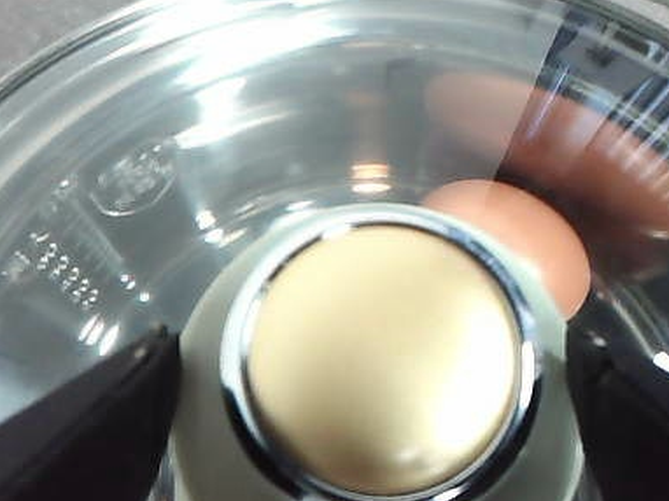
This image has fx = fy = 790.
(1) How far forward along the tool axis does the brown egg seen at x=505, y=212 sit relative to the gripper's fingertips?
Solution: Approximately 4.2 inches
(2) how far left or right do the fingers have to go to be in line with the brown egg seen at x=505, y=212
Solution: Right by 1.6 inches
